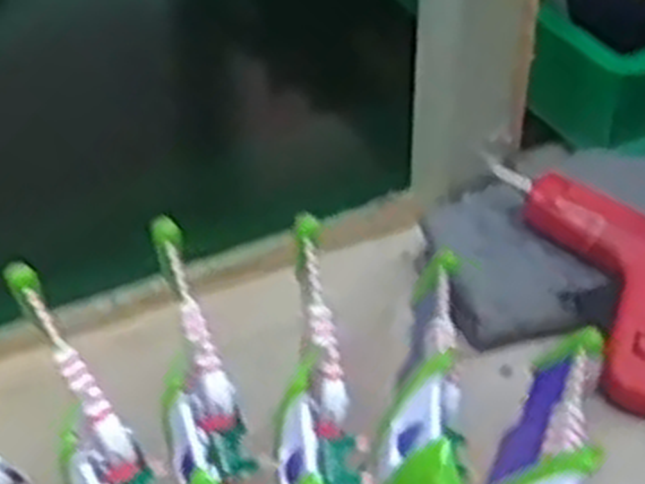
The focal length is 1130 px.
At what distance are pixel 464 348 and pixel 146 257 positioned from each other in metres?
0.477

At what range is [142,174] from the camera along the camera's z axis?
101.6 centimetres

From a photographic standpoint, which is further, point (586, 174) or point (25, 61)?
point (25, 61)

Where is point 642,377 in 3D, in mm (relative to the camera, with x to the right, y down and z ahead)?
(163, 69, 570)

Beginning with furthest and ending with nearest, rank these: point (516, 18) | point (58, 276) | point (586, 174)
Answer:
point (58, 276) > point (586, 174) > point (516, 18)

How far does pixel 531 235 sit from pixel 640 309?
81mm

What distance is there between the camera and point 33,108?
100.9 centimetres

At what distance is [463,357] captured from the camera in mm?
601

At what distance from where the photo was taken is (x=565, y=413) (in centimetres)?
50.7

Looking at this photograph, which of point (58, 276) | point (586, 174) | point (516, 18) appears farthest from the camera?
point (58, 276)

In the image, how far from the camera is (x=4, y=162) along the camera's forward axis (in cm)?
100.6

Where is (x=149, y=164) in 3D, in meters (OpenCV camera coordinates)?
(-0.155, -0.070, 1.016)

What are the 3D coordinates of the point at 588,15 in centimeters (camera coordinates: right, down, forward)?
(17.8, -15.1, 76.0)

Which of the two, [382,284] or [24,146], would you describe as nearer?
[382,284]

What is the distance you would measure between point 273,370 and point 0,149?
19.79 inches

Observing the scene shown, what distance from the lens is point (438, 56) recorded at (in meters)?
0.637

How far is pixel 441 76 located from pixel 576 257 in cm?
12.7

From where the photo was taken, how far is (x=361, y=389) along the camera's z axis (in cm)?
60.4

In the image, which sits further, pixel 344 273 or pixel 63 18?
pixel 63 18

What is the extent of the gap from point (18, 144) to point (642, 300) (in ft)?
2.020

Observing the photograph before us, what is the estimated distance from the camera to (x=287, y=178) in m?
1.007

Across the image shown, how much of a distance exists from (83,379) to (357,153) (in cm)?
55.0

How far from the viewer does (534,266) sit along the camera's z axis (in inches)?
24.44
